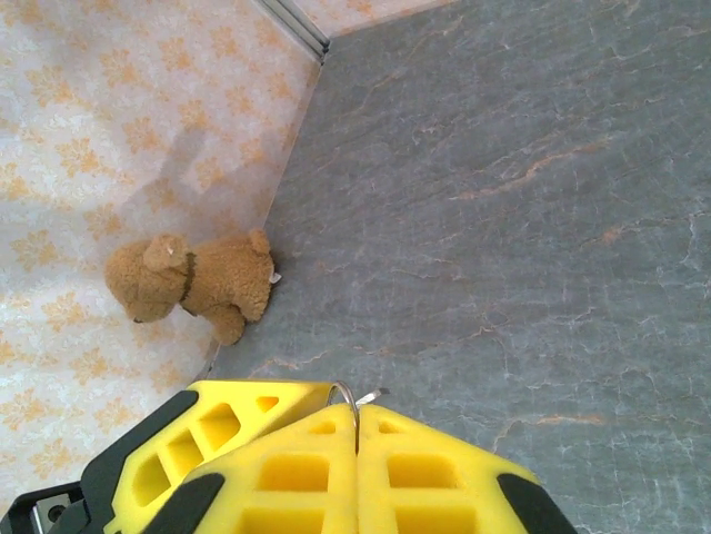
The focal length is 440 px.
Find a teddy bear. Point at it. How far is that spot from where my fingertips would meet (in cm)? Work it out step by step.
Where the fingertips would meet: at (361, 427), depth ≈ 9.3 cm
Teddy bear: at (220, 278), depth ≈ 63.6 cm
Forward = object depth - fingertip depth = 63.6 - 9.3 = 54.3 cm
Right of the fingertips ≈ -20.5 cm
Down from the fingertips ≈ -1.3 cm
Distance = √(forward² + right² + down²) = √(54.3² + (-20.5)² + (-1.3)²) = 58.1 cm
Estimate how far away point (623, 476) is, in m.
0.343
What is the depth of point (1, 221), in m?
0.557
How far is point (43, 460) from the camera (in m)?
0.631
